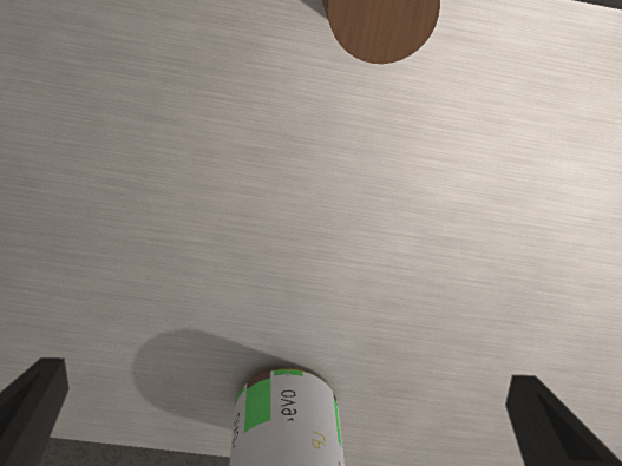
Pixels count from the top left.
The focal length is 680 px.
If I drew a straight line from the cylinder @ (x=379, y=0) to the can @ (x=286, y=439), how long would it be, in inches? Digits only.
9.1

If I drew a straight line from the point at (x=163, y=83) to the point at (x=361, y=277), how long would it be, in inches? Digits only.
6.2

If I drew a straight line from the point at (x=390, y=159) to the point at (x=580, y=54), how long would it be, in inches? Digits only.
4.2

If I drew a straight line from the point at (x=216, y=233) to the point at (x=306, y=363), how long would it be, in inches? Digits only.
4.2

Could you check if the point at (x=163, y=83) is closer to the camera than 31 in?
Yes.

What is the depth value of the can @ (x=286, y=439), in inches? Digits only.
14.6

